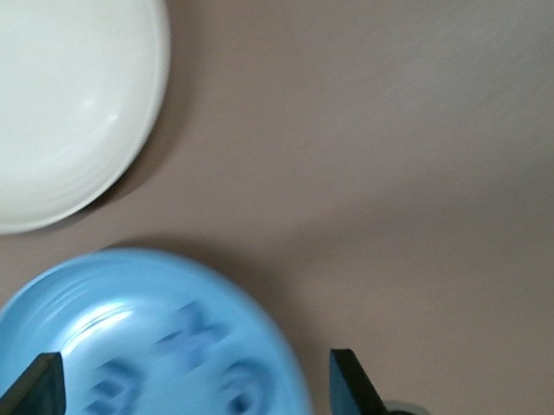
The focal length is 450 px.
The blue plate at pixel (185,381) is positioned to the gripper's left.
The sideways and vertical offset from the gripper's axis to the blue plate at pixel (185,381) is 0.6 in left and 2.6 in down.
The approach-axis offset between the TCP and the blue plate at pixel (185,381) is 3.9 in.
